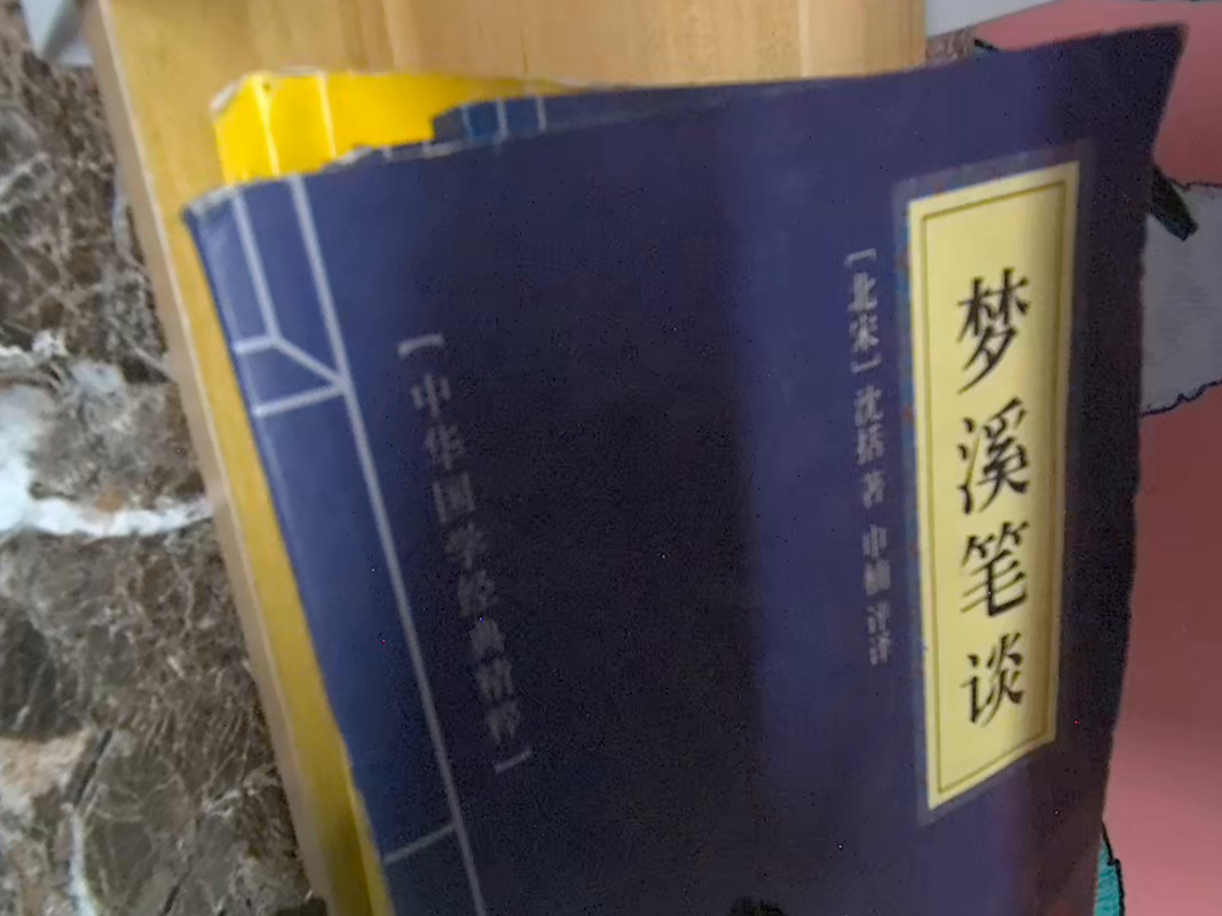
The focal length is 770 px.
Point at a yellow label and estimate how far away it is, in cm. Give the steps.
Position in the image: (985, 235)
Edges: (992, 181), (992, 778)
Apparent size = 778 - 181 = 597 px
True size ≈ 9.3 cm
Distance from the camera = focal length · true size / apparent size = 770 · 9.3 / 597 = 12.0 cm
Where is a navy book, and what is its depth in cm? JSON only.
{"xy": [687, 368], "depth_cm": 9.3}
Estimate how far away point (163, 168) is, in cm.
9.5
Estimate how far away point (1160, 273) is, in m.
0.279
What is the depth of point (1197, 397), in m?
0.280
